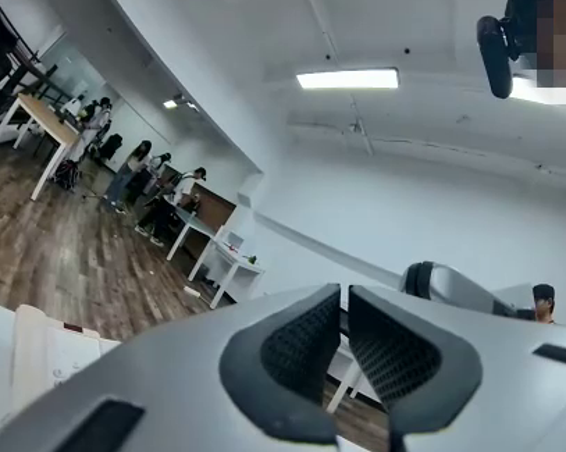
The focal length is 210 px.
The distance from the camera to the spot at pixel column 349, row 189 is 2.72 m.
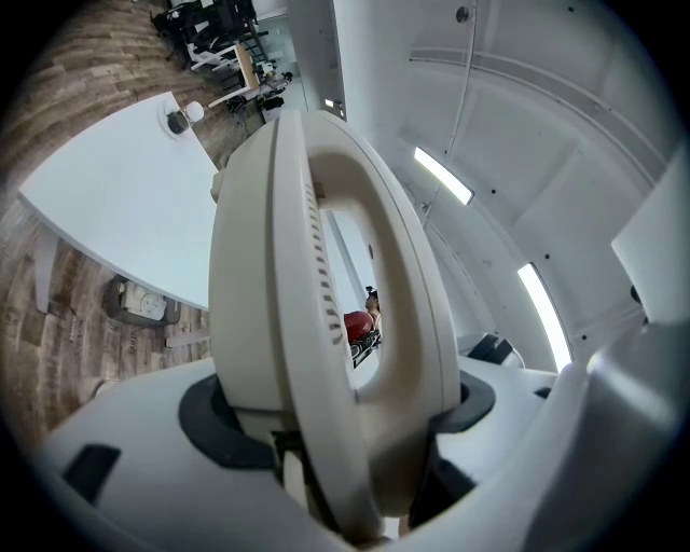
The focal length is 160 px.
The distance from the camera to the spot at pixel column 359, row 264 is 2.85 m.
